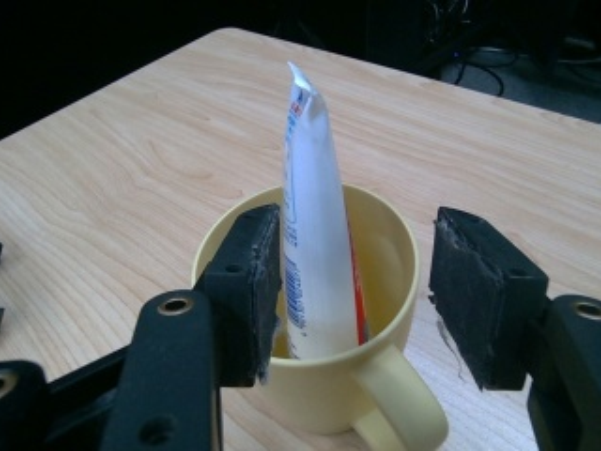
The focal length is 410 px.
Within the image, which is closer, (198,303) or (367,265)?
(198,303)

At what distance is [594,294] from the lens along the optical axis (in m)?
0.232

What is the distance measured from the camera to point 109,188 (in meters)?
0.370

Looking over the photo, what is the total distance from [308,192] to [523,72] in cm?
190.3

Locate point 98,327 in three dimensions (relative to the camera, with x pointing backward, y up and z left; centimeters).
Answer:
(-27.1, -6.6, 13.0)

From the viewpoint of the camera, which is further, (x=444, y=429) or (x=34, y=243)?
(x=34, y=243)

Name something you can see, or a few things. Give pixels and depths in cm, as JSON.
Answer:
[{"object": "tube", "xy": [312, 226], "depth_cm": 13.3}, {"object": "yellow mug", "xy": [397, 254], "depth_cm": 17.2}]

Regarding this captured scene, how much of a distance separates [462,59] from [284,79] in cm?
162.4

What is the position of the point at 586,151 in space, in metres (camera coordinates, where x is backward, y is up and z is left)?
(-0.316, 0.060, -0.233)

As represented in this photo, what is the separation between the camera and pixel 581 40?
169.3 centimetres

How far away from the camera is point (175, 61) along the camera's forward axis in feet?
1.772

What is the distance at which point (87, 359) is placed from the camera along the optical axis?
25.7 cm

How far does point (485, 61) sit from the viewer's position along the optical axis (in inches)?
69.36

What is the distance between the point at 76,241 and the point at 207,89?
0.233 metres

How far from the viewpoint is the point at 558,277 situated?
9.58 inches

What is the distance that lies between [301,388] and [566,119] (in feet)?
1.141

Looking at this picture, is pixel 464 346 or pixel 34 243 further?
pixel 34 243

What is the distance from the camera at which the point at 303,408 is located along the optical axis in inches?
6.39
